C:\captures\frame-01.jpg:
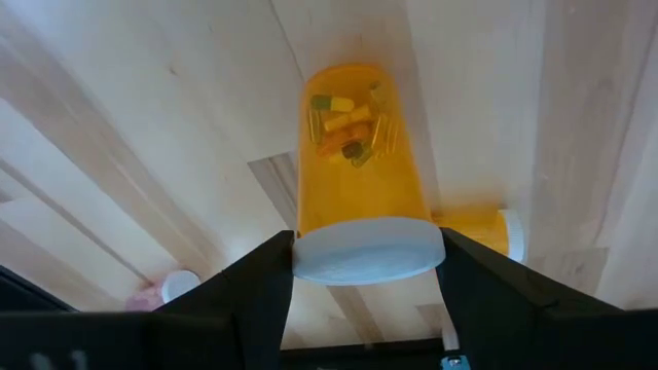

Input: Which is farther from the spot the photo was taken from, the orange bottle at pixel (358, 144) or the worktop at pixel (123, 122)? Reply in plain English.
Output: The worktop.
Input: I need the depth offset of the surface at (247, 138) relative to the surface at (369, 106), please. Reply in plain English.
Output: Looks like 1.8 inches.
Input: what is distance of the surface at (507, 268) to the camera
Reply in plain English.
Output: Maybe 3.0 inches.
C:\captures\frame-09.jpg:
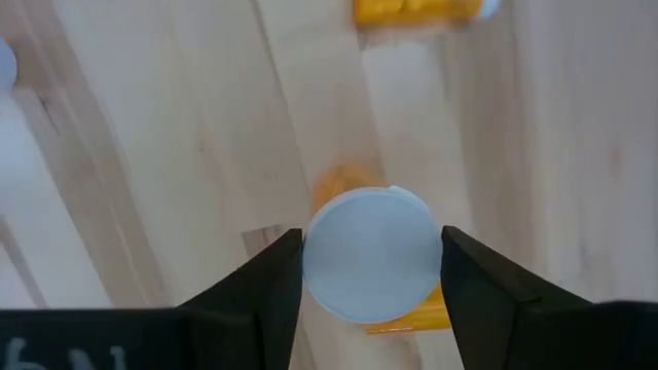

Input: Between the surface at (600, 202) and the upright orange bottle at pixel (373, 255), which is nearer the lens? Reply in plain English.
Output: Closer: the upright orange bottle at pixel (373, 255)
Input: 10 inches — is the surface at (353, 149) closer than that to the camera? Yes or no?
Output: yes
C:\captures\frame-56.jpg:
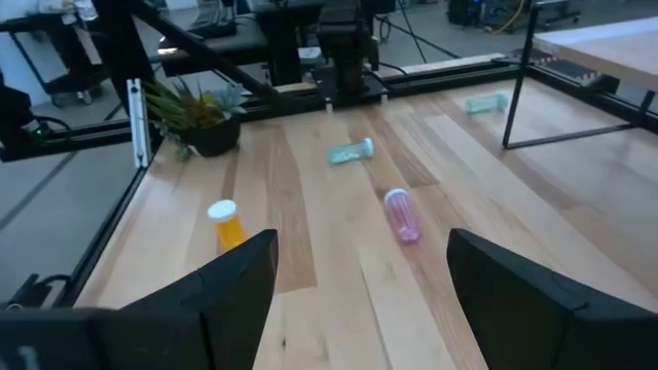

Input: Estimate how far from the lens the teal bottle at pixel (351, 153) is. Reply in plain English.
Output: 18.8 inches, roughly.
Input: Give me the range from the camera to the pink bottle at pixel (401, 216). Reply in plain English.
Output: Depth: 14.3 inches.
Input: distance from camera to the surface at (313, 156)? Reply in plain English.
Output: It's about 19.6 inches away.
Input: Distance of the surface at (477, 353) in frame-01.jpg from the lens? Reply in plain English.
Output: The camera is 3.1 inches from the surface at (477, 353) in frame-01.jpg.
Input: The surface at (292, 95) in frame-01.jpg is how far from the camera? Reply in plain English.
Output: 5.4 inches, roughly.
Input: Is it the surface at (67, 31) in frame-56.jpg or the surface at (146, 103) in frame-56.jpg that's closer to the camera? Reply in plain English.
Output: Should be the surface at (146, 103) in frame-56.jpg.
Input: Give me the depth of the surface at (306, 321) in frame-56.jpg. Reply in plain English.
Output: Around 10.9 inches.
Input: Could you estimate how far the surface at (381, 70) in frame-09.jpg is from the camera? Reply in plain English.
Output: The depth is 6.7 inches.
